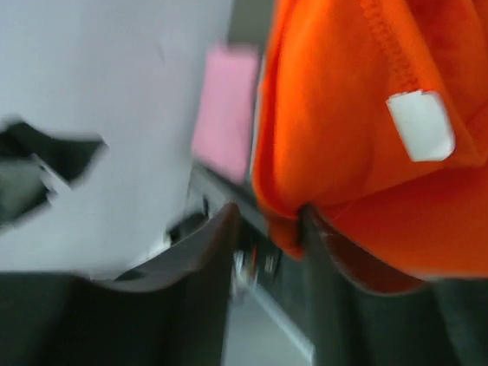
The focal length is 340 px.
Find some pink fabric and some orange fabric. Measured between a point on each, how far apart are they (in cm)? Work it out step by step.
Pink fabric: pixel (222, 136), depth ≈ 67.8 cm
Orange fabric: pixel (374, 25), depth ≈ 14.5 cm
Difference in the image plane ≈ 15.2 cm
Depth difference = 67.8 − 14.5 = 53.3 cm
Total distance = √(difference in the image plane² + depth difference²) = √(15.2² + 53.3²) = 55.4 cm
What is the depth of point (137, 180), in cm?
82.6
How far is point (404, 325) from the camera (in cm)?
3.7
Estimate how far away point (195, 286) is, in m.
0.063
